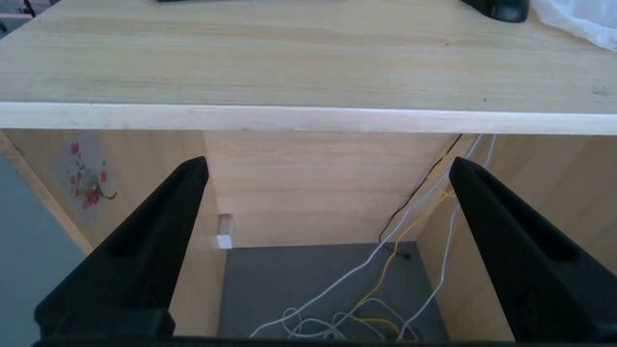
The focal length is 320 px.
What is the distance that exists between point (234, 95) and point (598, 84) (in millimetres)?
301

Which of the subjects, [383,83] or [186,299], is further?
[186,299]

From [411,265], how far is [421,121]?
1.07 meters

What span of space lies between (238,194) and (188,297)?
13.83 inches

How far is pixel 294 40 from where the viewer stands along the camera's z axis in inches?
10.65

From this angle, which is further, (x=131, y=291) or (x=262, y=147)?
(x=262, y=147)

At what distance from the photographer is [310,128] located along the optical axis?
21.7cm

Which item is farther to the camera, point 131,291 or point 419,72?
point 419,72

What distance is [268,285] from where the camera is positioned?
43.37 inches

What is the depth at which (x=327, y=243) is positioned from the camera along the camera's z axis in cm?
122.1

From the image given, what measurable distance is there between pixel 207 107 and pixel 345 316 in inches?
39.93

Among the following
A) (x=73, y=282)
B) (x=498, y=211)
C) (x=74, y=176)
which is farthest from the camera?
(x=74, y=176)

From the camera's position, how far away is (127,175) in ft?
1.31

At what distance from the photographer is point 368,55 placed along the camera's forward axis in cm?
26.3

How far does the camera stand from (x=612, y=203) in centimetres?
55.6

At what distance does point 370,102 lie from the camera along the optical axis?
219mm

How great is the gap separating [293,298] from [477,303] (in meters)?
0.57

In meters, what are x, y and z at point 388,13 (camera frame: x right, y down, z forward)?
(0.088, -0.175, 0.328)

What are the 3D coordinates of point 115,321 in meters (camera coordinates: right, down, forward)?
(-0.039, 0.029, 0.065)

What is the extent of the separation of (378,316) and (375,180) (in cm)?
46.9

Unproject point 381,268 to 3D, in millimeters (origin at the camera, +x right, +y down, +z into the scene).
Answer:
(283, 322, 1171)

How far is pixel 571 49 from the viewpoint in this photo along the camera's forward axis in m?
0.31

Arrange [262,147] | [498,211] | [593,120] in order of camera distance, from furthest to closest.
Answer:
[262,147] → [593,120] → [498,211]
